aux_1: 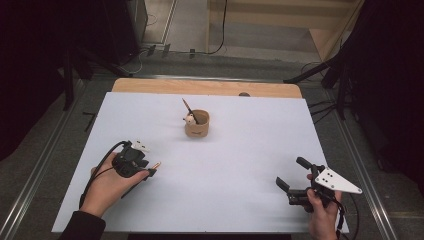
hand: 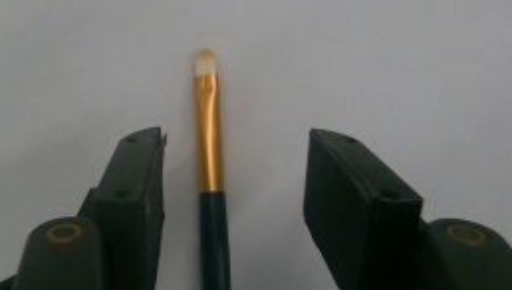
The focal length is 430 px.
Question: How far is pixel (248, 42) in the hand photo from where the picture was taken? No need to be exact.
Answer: 0.14m.

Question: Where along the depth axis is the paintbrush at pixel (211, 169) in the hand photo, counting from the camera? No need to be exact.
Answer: 0.13m.

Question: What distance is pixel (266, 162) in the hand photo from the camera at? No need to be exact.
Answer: 0.14m.

